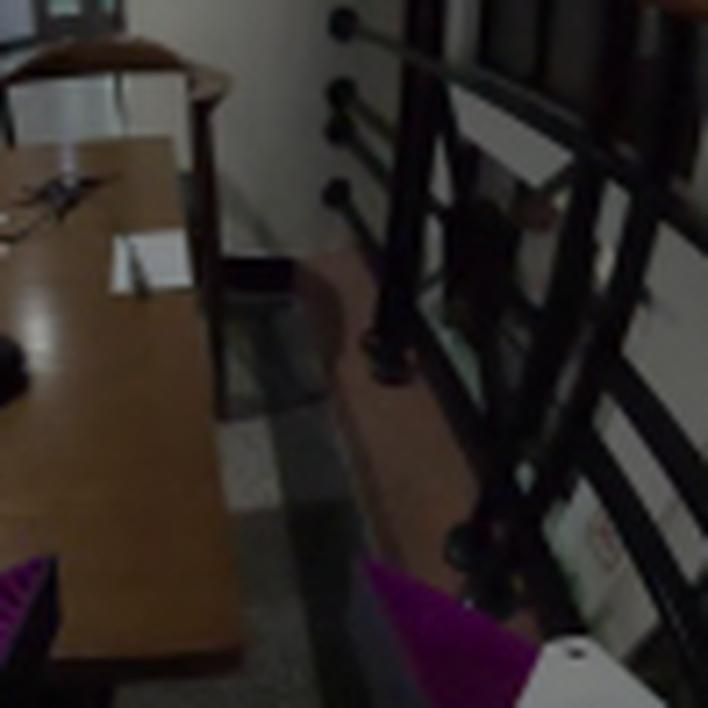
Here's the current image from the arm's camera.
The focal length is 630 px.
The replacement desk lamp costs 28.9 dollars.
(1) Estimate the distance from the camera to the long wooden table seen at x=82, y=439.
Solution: roughly 32.2cm
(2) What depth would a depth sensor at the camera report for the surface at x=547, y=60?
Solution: roughly 475.6cm
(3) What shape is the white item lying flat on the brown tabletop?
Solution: Rectangular
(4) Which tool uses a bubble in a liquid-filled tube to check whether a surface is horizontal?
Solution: A spirit level
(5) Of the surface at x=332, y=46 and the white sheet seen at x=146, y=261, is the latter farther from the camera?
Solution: no
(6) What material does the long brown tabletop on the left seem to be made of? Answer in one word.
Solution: Wood
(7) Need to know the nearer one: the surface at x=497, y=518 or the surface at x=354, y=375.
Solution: the surface at x=497, y=518
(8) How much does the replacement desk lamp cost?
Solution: 28.9 dollars
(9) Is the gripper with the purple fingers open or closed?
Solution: Open
